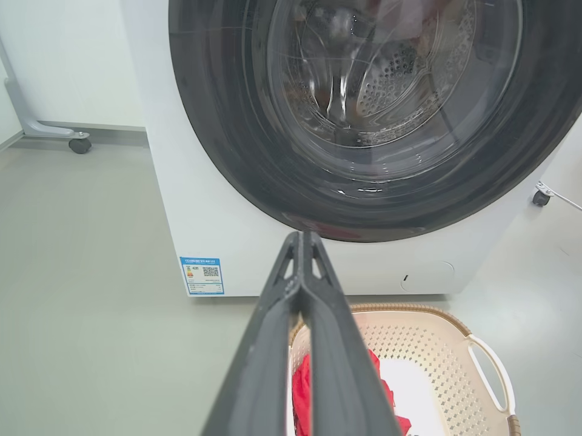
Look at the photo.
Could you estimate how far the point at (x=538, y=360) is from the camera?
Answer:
60.9 centimeters.
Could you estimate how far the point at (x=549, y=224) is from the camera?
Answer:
103.4 centimeters.
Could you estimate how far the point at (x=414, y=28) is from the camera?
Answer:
36.9 centimeters.
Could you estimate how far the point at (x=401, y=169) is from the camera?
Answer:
44.9 centimeters.
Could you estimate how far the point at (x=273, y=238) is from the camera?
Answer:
51.4 centimeters.
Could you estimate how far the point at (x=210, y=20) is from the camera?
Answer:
29.8 centimeters.
